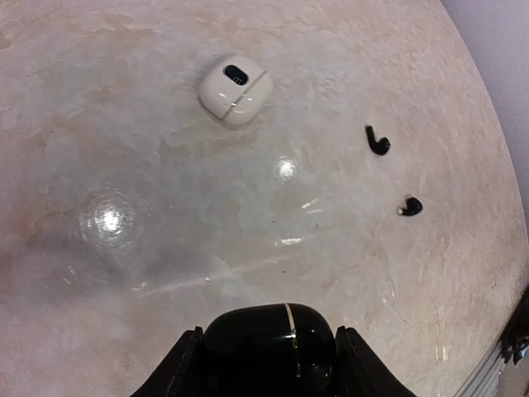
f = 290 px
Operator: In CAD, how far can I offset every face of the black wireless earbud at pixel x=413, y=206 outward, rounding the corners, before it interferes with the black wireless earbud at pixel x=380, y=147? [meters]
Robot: 0.053
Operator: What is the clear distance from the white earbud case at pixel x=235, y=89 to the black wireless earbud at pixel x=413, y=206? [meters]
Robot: 0.164
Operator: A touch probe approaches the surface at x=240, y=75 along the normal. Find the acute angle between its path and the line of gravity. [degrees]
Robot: 3
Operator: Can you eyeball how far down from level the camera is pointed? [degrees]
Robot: 64
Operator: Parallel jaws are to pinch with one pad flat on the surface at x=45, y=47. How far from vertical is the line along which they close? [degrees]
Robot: 0
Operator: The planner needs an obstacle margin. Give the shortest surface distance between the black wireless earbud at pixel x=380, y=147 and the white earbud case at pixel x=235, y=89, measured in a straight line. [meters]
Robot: 0.110
